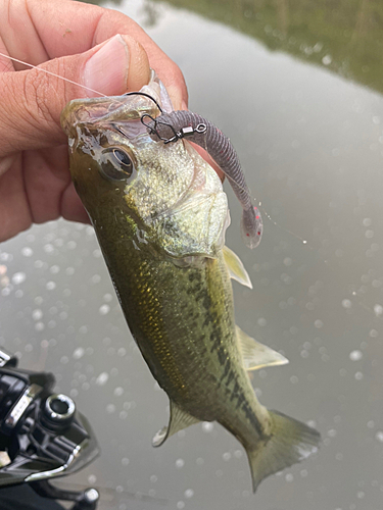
[request] Depth of the soft plastic worm lure from the viewer?
[reply] about 16.6 cm
[request] Please estimate how far the soft plastic worm lure located at (217, 152) lies from point (11, 390).
[reply] about 16.2 cm
[request] What distance separates point (108, 119) from point (26, 13)?
[reply] about 10.3 cm
[request] What's the z-distance of point (108, 119) from the camera?
[reply] about 15.9 cm
[request] Which sits in front relative to the camera, point (26, 13) or point (168, 380)?
[reply] point (168, 380)
